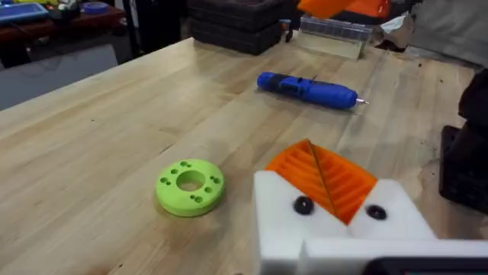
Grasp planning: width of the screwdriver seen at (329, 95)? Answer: ~45 millimetres
